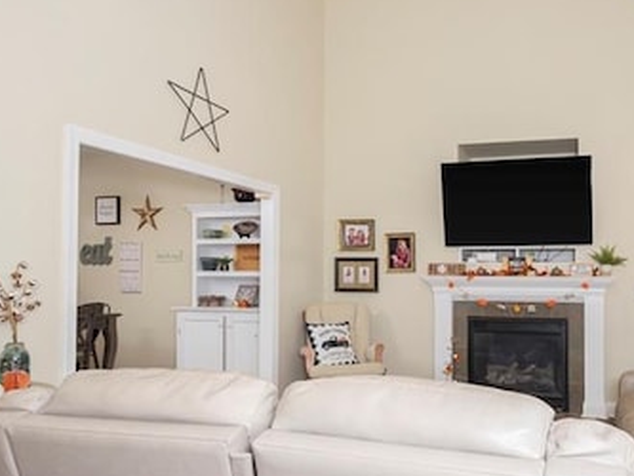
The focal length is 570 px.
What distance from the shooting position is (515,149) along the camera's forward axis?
224 inches

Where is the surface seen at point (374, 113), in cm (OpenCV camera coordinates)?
(62, -127, 605)

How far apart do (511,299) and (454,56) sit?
2487 mm

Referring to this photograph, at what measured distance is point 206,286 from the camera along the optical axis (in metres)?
6.10

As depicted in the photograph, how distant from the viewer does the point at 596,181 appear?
514 centimetres

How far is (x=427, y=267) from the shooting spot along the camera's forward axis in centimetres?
559

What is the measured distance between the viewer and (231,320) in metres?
5.57

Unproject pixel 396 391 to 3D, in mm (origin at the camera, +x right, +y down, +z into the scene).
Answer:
(182, 346, 1238)

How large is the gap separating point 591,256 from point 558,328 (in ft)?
2.38

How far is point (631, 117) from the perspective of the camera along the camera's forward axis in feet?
16.7

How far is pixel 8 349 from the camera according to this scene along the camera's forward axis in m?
2.80

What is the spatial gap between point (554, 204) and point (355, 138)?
2161 mm

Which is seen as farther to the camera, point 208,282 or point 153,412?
point 208,282

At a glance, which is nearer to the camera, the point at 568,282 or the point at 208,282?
the point at 568,282

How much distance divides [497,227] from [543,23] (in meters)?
1.98

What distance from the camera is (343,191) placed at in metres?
6.07

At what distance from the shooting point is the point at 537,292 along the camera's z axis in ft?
16.8

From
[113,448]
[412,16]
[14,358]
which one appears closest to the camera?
[113,448]

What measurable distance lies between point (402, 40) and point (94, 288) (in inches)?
166

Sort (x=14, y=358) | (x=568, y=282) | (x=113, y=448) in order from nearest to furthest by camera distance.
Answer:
(x=113, y=448), (x=14, y=358), (x=568, y=282)

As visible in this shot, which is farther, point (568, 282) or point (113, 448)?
point (568, 282)

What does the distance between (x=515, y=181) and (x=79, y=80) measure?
3.65 m

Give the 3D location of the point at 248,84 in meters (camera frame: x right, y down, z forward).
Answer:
(-0.54, -1.24, 4.93)
